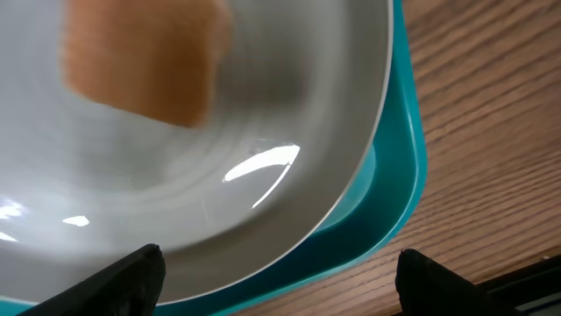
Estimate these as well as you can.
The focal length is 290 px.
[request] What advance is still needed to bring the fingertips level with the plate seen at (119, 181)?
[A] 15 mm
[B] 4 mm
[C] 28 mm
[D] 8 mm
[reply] [C] 28 mm
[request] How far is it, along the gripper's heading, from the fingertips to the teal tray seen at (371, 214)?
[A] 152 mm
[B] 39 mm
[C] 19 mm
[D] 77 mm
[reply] [B] 39 mm
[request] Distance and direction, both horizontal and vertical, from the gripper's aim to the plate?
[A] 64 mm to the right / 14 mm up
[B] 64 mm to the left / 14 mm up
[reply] [B] 64 mm to the left / 14 mm up
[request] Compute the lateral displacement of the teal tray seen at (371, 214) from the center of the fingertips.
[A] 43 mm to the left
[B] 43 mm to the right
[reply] [B] 43 mm to the right
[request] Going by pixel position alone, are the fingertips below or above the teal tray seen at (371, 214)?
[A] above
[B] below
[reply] [B] below
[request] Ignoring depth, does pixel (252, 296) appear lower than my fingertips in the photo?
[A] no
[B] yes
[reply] [B] yes
